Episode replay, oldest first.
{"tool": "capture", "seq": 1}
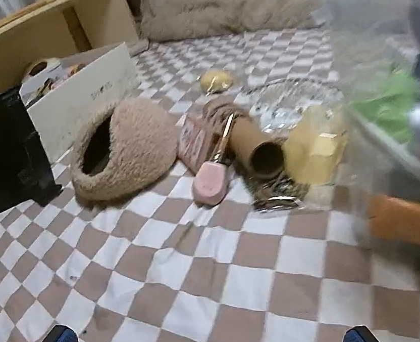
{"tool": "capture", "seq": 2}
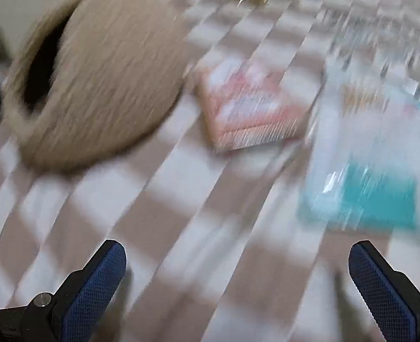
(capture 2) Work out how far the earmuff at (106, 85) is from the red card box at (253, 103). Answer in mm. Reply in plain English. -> I get 89 mm.
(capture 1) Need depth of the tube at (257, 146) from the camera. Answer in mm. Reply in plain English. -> I'd estimate 305 mm.
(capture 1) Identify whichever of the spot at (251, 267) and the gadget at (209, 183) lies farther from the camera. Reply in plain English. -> Farther: the gadget at (209, 183)
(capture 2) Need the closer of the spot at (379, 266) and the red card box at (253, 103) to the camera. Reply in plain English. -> The spot at (379, 266) sits closer.
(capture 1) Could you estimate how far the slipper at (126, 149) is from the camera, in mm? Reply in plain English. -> Estimated at 366 mm.
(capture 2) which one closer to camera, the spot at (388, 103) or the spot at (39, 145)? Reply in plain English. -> Should be the spot at (39, 145).
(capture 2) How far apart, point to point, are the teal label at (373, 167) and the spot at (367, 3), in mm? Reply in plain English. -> roughly 306 mm
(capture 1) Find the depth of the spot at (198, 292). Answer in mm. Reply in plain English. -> 239 mm.
